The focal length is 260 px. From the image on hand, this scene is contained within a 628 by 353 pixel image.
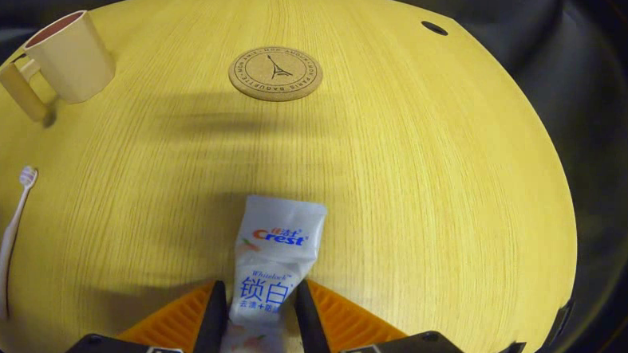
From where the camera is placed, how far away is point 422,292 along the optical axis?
0.497ft

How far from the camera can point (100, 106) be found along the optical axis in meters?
0.177

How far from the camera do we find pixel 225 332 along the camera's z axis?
102mm

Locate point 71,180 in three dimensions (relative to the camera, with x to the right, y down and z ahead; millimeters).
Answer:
(-193, 4, 139)

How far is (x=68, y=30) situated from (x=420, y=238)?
1.133 ft

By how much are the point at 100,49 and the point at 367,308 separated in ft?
1.133

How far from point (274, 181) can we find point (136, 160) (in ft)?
0.352

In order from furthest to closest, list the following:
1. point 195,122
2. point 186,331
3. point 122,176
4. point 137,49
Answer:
point 137,49
point 195,122
point 122,176
point 186,331

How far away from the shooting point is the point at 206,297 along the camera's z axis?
0.112m

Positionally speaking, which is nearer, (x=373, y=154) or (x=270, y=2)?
(x=373, y=154)

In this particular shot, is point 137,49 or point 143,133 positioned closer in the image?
point 143,133

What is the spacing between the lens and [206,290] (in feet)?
0.389

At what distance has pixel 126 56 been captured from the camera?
0.711ft

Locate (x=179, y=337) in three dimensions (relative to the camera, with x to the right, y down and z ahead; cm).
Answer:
(-5.0, 7.6, 7.5)

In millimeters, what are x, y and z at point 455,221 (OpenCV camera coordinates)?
(115, 39, 180)

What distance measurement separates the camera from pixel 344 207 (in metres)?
0.171

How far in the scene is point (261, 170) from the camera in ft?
0.568

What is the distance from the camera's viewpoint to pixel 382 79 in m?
0.244

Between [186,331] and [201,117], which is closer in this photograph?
[186,331]

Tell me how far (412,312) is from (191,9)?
49.2 cm

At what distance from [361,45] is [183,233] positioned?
296mm

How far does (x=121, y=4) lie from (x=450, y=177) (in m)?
0.668

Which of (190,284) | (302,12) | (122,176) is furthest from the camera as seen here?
(302,12)
